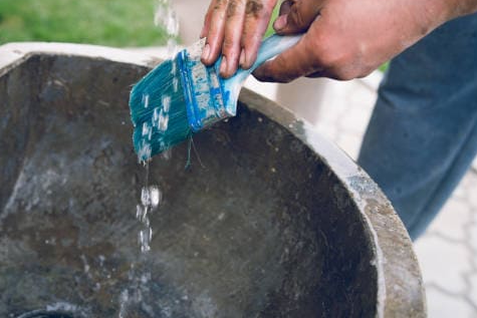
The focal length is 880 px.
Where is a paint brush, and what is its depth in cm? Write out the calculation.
Location: (189, 95)
Endpoints: (133, 133), (299, 35)
Span in pixels = √((299 − 133)² + (133 − 35)²) = 193 px
True span ≈ 14.0 cm
Depth = focal length × true span / span in pixels = 880 × 14.0 / 193 = 63.8 cm
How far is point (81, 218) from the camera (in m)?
0.732
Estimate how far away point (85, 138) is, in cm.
73.6
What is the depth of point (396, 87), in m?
0.884
